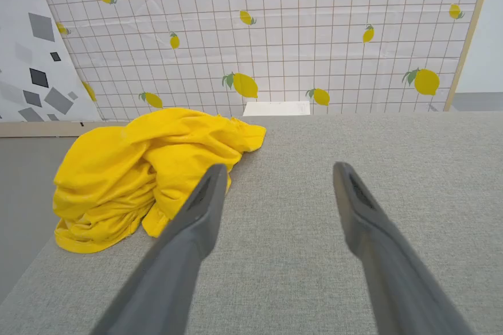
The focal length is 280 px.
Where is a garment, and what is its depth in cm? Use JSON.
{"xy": [133, 167], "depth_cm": 26.8}
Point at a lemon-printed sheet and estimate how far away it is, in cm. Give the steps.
Position in the image: (205, 34)
Endpoints: (64, 38), (466, 38)
Span in the image = 466 - 64 = 402 px
True span ~ 125.1 cm
Depth = focal length * true span / span in the image = 280 * 125.1 / 402 = 87.1 cm
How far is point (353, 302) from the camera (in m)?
0.20
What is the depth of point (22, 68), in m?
0.95
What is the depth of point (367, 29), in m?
0.82
